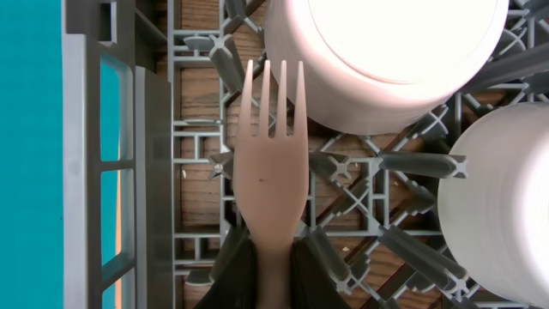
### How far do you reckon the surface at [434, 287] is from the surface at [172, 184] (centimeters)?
Approximately 21.0 cm.

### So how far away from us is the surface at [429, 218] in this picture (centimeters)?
Looks like 20.3 cm.

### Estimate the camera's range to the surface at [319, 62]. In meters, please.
Depth: 0.120 m.

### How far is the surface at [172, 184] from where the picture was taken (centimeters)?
Around 19.2 cm.

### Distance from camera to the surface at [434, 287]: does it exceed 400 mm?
nope

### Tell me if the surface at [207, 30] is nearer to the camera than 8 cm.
nope

